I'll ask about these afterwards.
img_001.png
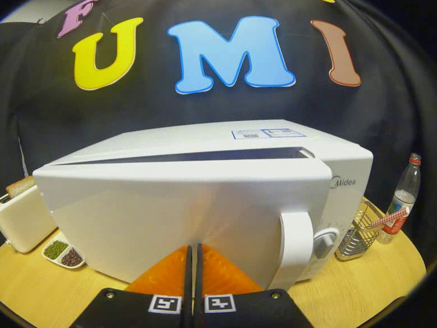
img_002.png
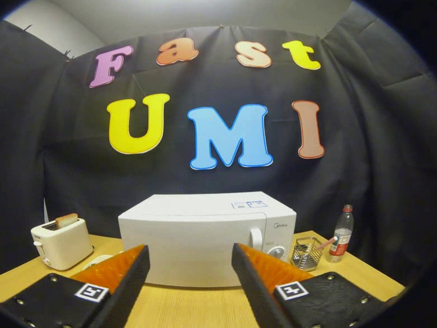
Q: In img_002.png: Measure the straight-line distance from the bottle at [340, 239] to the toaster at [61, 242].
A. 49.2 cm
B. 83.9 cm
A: B
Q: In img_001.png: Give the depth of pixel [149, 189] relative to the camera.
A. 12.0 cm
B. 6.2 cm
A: A
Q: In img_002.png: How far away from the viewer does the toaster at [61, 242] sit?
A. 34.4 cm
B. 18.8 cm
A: A
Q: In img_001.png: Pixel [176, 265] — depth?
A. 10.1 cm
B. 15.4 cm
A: A
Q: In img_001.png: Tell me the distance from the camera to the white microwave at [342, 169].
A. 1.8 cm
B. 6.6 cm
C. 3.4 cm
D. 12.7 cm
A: D
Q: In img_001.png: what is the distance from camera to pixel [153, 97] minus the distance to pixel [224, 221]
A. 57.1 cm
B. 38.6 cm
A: B
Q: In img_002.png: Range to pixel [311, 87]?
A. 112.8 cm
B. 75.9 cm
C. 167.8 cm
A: B
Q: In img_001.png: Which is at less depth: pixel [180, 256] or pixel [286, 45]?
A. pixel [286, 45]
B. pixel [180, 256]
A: B
